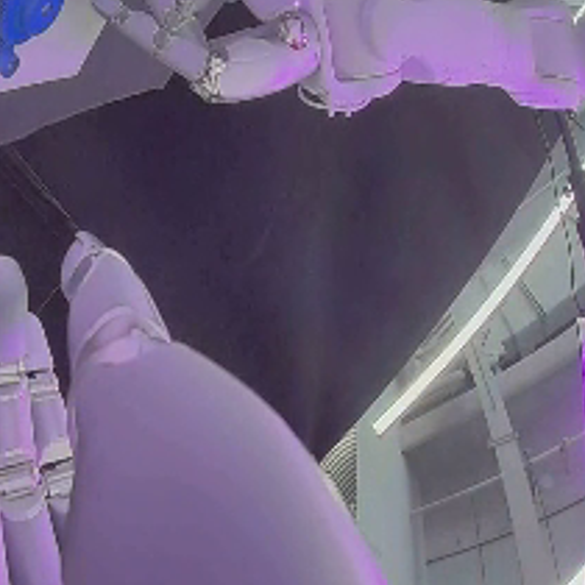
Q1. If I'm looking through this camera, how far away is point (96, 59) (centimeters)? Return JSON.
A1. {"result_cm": 37.8}

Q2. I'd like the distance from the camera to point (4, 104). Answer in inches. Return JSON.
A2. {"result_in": 10.2}

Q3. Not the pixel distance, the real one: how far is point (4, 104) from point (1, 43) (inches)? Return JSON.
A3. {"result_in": 3.9}

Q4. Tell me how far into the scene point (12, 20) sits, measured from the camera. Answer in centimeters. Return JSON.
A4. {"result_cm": 17.6}

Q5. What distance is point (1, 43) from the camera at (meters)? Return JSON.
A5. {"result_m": 0.185}

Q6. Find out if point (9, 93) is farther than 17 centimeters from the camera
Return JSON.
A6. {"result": true}

